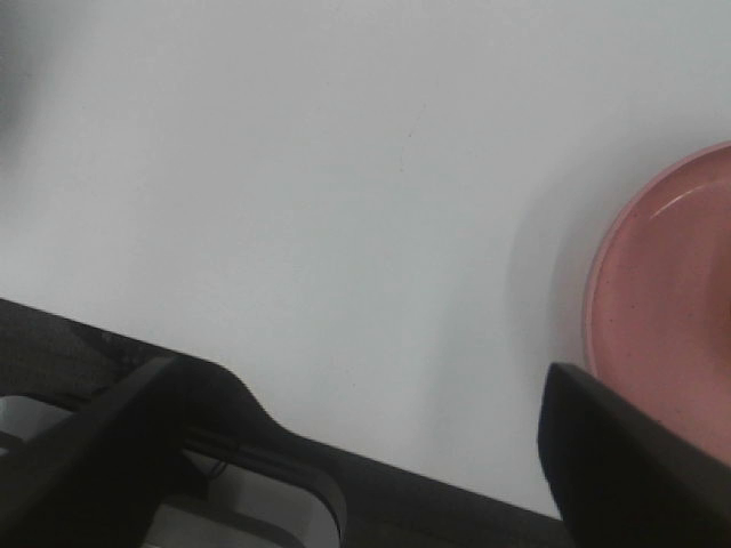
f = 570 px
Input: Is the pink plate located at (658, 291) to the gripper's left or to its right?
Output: Right.
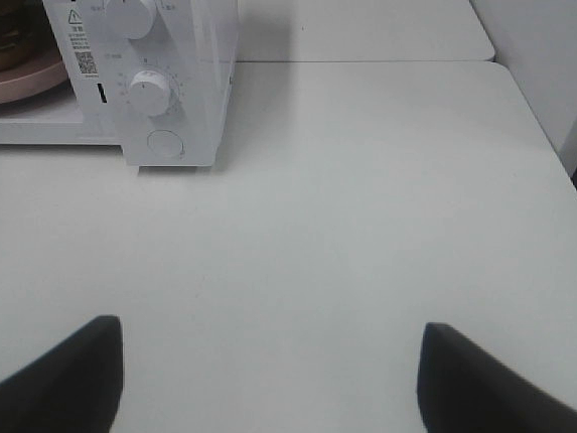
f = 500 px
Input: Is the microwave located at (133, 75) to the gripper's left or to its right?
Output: Left.
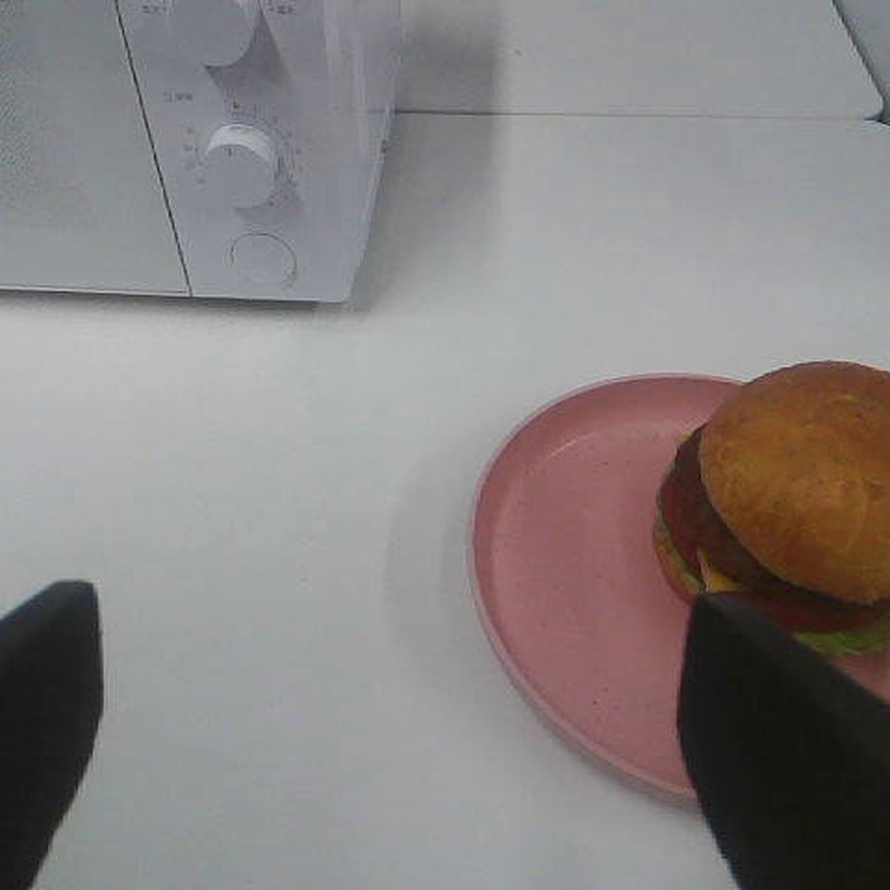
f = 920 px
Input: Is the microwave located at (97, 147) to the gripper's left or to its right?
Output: Left.
